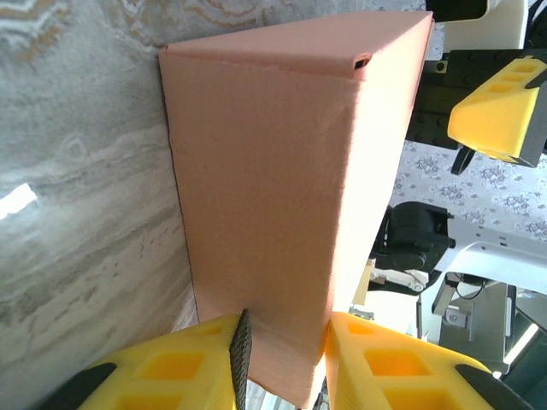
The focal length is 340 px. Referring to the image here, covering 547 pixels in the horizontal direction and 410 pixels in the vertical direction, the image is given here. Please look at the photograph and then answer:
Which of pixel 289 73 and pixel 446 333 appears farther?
pixel 446 333

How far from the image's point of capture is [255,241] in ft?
0.25

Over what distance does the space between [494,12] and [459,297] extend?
0.53 metres

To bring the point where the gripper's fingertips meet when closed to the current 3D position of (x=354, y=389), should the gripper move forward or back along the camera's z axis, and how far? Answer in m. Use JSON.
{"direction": "back", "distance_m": 0.037}

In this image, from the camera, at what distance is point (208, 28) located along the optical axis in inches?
3.21

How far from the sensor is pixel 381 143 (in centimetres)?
9.4

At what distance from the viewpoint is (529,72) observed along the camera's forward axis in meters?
0.18

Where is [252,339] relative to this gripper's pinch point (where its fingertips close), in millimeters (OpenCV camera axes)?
(-9, 5, 7)

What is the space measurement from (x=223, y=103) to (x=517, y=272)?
0.48 m

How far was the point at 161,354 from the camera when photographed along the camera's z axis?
70 millimetres

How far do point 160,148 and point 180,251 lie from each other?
0.03 meters

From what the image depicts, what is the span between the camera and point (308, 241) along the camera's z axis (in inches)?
2.72

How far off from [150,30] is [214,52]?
0.047 ft

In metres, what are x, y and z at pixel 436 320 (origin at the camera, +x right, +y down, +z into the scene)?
(0.285, 0.207, 0.598)

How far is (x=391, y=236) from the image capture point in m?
0.43

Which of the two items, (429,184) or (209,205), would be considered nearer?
(209,205)

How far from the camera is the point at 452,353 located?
66 mm

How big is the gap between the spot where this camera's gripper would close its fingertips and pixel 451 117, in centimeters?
14.2

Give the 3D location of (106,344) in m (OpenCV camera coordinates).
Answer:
(-0.034, 0.028, 0.066)

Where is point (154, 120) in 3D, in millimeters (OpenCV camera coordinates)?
(-25, -17, 68)

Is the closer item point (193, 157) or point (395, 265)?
point (193, 157)

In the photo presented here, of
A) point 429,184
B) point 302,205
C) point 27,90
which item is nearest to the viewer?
point 27,90

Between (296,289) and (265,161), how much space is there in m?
0.03

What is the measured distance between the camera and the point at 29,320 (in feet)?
0.16

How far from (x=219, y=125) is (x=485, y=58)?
0.23 meters

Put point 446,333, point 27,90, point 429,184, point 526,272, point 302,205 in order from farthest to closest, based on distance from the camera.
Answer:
point 429,184 > point 446,333 > point 526,272 > point 302,205 > point 27,90

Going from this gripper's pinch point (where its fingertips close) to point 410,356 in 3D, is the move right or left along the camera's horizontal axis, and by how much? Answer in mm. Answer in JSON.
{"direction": "right", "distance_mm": 26}
